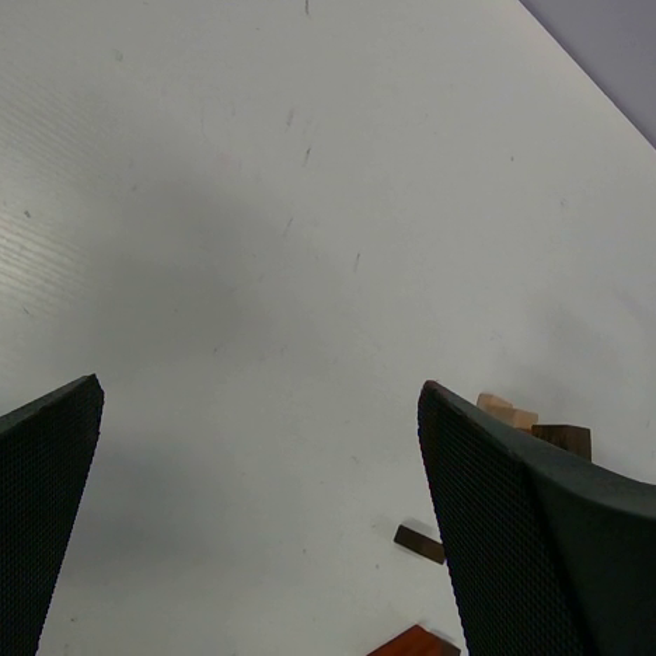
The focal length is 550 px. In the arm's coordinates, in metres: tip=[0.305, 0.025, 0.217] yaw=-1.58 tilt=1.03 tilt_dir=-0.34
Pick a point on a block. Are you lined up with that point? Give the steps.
Block: pixel (415, 635)
Where the gripper would land if lowered straight down: (107, 369)
Error right in the image ~ 0.248 m
Error up in the image ~ -0.213 m
Image right, in the arm's axes = (cos(yaw), sin(yaw)) = (cos(-1.58), sin(-1.58)) = (-0.009, -1.000)
Image up, in the arm's axes = (-sin(yaw), cos(yaw)) = (1.000, -0.009)
Move = error right * image right + error up * image up = 0.248 * (-0.009, -1.000) + (-0.213) * (1.000, -0.009) = (-0.215, -0.246) m
Target = tip + move = (0.305, 0.025) + (-0.215, -0.246) = (0.090, -0.221) m
Distance to move = sqrt((-0.215)**2 + (-0.246)**2) = 0.327 m
Lined up (within 0.02 m)? 0.327 >= 0.02, so no
